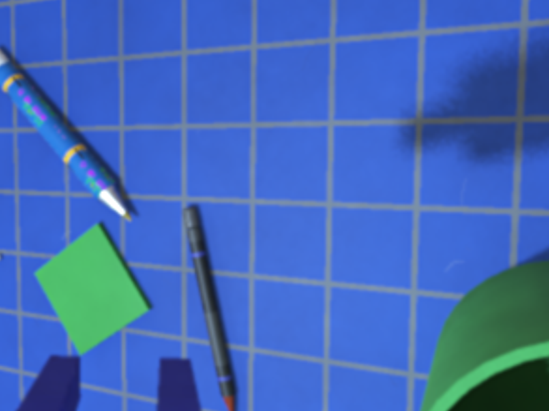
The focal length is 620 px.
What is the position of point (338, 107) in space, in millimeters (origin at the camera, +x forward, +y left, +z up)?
(276, -25, 42)

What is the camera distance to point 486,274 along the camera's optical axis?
0.871 feet

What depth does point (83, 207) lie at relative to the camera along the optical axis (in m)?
0.319

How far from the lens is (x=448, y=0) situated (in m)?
0.260

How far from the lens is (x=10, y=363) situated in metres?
0.343

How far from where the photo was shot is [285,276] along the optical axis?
28.9 cm

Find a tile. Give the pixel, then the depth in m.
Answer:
[92, 289], 0.316 m

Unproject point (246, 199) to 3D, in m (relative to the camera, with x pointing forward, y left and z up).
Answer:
(0.292, 0.015, 0.003)

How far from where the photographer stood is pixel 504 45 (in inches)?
10.10

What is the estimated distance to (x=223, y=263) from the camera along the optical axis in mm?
298

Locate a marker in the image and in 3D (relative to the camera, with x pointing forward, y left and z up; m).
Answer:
[55,130], at (0.306, 0.114, 0.039)

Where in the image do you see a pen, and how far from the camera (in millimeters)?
(208, 306), 294 millimeters

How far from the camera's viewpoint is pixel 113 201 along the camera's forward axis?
0.989 feet
